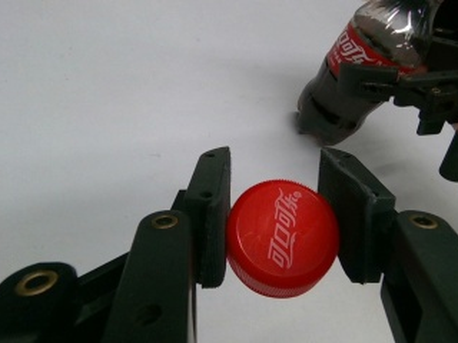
The image puts the red cap at a depth of 3.3 in.
The estimated width of the red cap is 1.2 in.
